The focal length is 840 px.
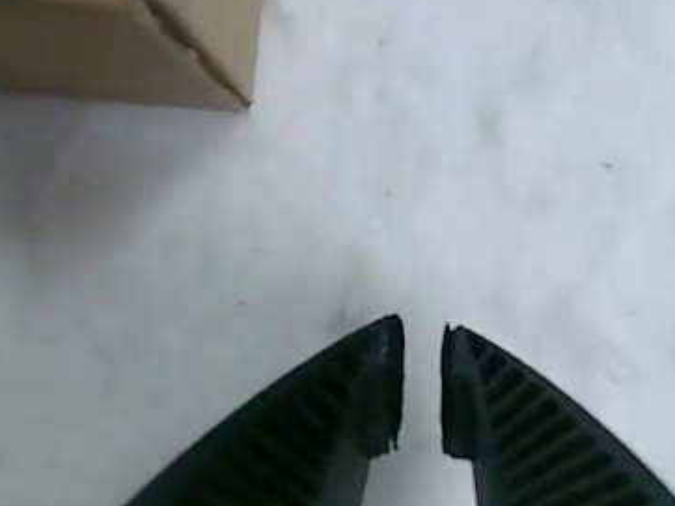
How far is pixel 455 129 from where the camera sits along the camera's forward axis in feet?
0.559

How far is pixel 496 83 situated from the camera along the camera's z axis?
0.171 metres

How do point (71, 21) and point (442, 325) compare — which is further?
point (442, 325)

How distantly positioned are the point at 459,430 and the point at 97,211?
0.297ft

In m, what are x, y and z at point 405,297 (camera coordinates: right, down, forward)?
(0.013, 0.009, 0.166)

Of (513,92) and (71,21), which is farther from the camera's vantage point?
(513,92)

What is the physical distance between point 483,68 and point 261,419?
0.301 feet

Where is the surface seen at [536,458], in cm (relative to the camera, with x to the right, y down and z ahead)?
(2.5, 2.6, 10.2)

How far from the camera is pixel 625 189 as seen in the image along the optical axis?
0.167 metres

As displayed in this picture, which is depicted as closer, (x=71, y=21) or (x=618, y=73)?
(x=71, y=21)

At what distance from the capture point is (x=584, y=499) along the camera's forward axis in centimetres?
9.4

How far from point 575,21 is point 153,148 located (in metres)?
0.090

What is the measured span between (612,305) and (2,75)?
12.2 cm

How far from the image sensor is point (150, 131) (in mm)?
176

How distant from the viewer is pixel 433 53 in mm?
173

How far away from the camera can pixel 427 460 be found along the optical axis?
162mm

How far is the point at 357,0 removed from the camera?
6.90 inches

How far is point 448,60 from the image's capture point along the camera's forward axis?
0.172 metres

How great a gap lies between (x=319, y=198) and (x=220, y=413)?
0.150 ft

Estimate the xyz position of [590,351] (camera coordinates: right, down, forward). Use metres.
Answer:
(0.050, 0.020, 0.163)
